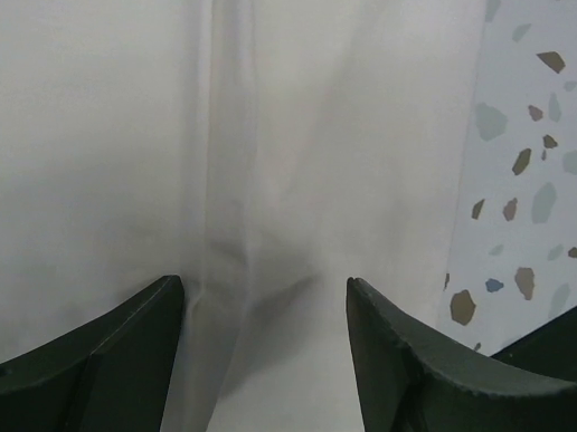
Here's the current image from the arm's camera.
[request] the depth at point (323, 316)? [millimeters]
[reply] 175
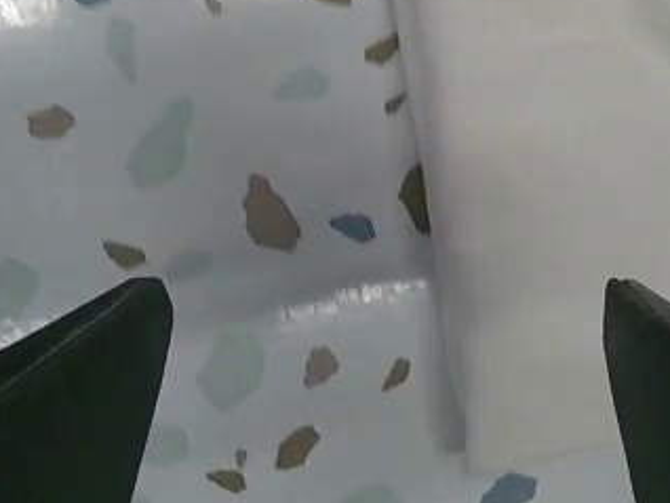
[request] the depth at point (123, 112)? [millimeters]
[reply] 197
